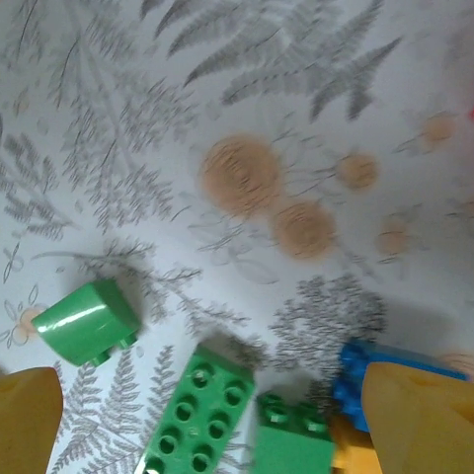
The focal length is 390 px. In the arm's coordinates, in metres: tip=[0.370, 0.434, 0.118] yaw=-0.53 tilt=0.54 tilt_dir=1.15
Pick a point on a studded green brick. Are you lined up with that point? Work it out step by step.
Studded green brick: pixel (293, 443)
Spot straight below the gripper: (223, 329)
Error right in the image: about 0.028 m
Error up in the image: about -0.042 m
Image right, in the arm's axes = (cos(yaw), sin(yaw)) = (cos(-0.53), sin(-0.53)) = (0.863, -0.506)
Image up, in the arm's axes = (-sin(yaw), cos(yaw)) = (0.506, 0.863)
Move = error right * image right + error up * image up = 0.028 * (0.863, -0.506) + (-0.042) * (0.506, 0.863) = (0.003, -0.050) m
New position = tip + move = (0.370, 0.434) + (0.003, -0.050) = (0.373, 0.384) m
Length of the move = sqrt(0.003^2 + (-0.050)^2) = 0.050 m
Lined up (within 0.02 m)? 0.050 >= 0.02, so no
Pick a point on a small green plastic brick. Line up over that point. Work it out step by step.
Small green plastic brick: pixel (214, 390)
Spot straight below the gripper: (223, 329)
Error right in the image: about -0.004 m
Error up in the image: about -0.024 m
Image right, in the arm's axes = (cos(yaw), sin(yaw)) = (cos(-0.53), sin(-0.53)) = (0.863, -0.506)
Image up, in the arm's axes = (-sin(yaw), cos(yaw)) = (0.506, 0.863)
Move = error right * image right + error up * image up = -0.004 * (0.863, -0.506) + (-0.024) * (0.506, 0.863) = (-0.016, -0.019) m
New position = tip + move = (0.370, 0.434) + (-0.016, -0.019) = (0.354, 0.415) m
Length of the move = sqrt((-0.016)^2 + (-0.019)^2) = 0.025 m
Lined up already (within 0.02 m)? 0.025 >= 0.02, so no
